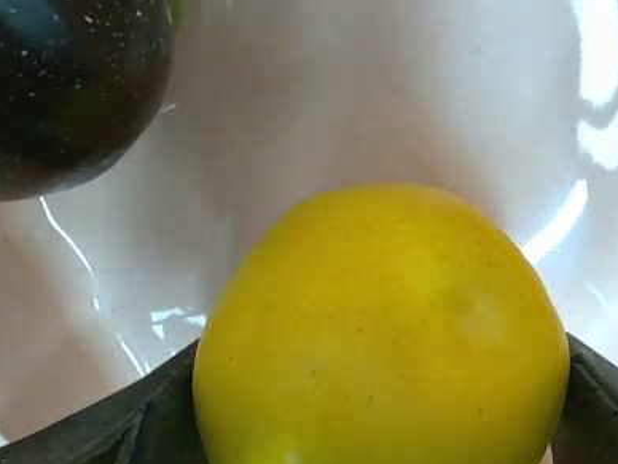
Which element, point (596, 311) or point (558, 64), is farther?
point (596, 311)

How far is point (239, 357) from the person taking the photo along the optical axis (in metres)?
0.101

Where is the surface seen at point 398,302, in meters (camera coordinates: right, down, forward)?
(0.014, 0.011, 0.095)

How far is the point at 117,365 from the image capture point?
0.606 ft

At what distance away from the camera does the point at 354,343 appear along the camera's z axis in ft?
0.304

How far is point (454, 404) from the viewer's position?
0.091 metres

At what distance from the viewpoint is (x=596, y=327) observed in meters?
0.172

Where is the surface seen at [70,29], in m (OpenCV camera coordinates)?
(-0.035, -0.030, 0.098)

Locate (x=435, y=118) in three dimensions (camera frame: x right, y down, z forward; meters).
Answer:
(0.031, -0.028, 0.152)

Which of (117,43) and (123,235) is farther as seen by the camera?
(123,235)

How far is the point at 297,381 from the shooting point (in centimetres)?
9.3

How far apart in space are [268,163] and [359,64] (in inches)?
1.29

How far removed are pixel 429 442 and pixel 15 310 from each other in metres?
0.119

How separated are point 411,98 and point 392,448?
89mm

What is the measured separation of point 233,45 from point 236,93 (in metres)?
0.011

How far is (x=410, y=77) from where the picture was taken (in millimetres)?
148

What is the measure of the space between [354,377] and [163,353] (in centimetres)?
10.4

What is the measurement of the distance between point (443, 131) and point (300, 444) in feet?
0.295

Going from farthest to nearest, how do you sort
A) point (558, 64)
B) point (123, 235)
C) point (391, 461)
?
1. point (123, 235)
2. point (558, 64)
3. point (391, 461)

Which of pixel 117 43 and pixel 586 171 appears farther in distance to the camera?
pixel 586 171

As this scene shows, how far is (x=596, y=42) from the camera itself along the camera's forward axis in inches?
5.59

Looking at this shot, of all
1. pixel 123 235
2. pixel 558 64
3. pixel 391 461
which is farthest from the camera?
pixel 123 235

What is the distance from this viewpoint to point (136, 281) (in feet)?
0.570
